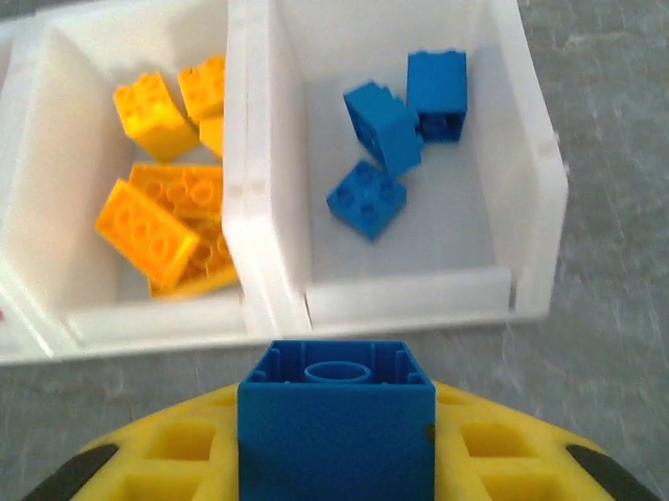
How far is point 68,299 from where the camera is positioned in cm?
20.6

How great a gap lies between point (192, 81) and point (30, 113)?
82mm

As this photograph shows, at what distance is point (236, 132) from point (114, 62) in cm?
12.7

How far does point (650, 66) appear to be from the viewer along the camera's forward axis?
240 mm

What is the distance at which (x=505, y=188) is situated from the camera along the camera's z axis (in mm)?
186

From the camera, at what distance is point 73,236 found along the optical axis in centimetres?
21.5

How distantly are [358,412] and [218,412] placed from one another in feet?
0.085

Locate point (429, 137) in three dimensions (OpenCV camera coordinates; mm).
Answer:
(53, -64, 238)

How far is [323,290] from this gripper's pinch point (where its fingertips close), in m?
0.089

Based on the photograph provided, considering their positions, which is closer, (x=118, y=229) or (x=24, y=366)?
(x=118, y=229)

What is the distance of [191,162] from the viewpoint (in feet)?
0.862

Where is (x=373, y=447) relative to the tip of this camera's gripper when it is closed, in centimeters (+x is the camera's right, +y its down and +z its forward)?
(0.5, -0.2, -2.5)

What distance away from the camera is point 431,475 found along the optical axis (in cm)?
6.6

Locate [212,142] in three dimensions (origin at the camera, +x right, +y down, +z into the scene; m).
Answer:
(-0.071, -0.059, 0.230)

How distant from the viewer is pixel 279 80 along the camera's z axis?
198 millimetres

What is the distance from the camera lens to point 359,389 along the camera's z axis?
0.068 m

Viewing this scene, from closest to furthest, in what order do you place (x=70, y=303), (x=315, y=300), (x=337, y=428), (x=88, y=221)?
(x=337, y=428), (x=315, y=300), (x=70, y=303), (x=88, y=221)

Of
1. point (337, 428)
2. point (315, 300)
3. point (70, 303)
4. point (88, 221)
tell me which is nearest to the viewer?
point (337, 428)

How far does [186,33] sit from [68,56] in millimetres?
67

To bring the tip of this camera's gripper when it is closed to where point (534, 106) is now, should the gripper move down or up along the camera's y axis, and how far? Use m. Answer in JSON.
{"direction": "up", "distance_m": 0.090}

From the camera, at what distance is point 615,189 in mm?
221

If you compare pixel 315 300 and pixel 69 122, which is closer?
pixel 315 300

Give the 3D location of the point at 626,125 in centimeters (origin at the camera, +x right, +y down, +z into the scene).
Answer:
(16.4, -6.9, 23.1)

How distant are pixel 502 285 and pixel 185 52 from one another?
216 millimetres

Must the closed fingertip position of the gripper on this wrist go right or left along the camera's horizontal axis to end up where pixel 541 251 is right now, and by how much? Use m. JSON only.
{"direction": "right", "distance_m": 0.080}

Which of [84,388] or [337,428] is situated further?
[84,388]

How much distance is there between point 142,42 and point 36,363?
201 mm
